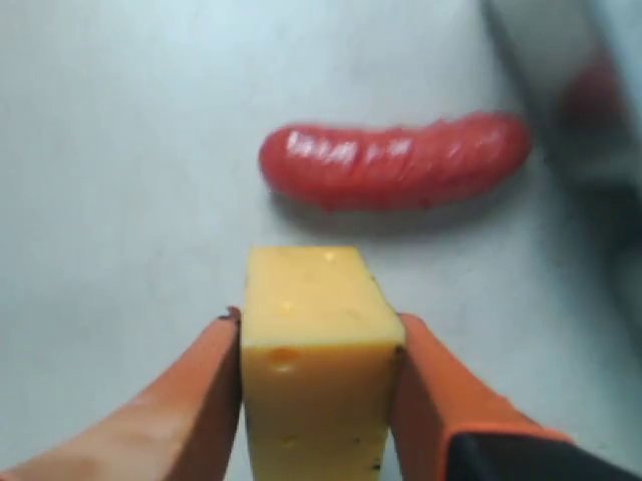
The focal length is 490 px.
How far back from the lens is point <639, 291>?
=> 183 millimeters
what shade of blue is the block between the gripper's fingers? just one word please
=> yellow
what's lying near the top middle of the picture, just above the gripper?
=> a red sausage
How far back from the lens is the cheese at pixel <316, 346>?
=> 99 millimeters
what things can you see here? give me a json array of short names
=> ["yellow block", "red sausage", "gripper fingers", "pale surface", "grey object at the right edge"]
